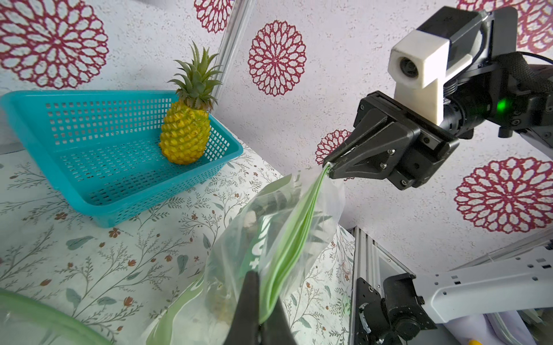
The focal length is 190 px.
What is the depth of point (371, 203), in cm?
66.0
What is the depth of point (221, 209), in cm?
46.1
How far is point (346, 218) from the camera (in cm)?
72.2
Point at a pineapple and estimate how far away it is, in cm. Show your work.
Pixel: (185, 127)
Edges: (175, 163), (200, 60)
Size in pixels = sqrt((200 - 175)**2 + (163 - 60)**2) = 106 px
True size ~ 23.2 cm
Depth = focal length * true size / size in pixels = 190 * 23.2 / 106 = 41.6 cm
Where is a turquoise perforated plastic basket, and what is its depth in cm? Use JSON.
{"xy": [89, 134], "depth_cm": 40.7}
